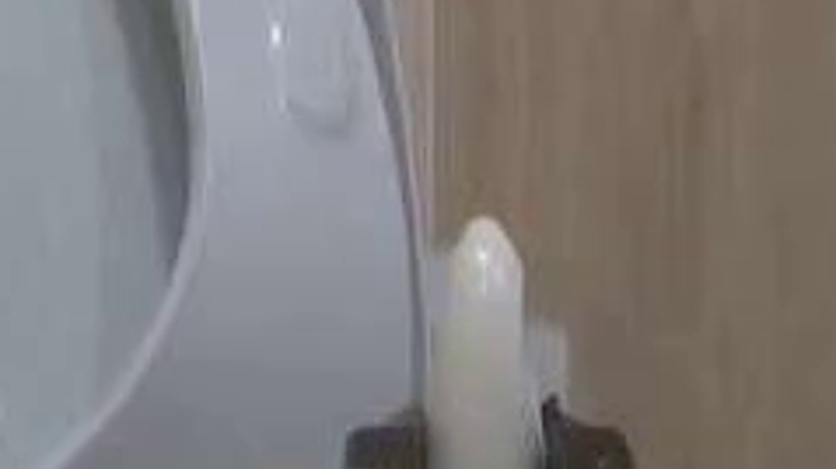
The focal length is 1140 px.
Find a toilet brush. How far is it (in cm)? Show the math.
Location: (473, 365)
Edge pixels: (424, 405), (540, 405)
Size in pixels = 540 - 424 = 116 px
Physical size ≈ 1.9 cm
Distance from the camera = focal length × physical size / size in pixels = 1140 × 1.9 / 116 = 18.7 cm
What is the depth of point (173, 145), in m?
0.435
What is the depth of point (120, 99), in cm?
44.4
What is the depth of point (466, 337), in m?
0.192
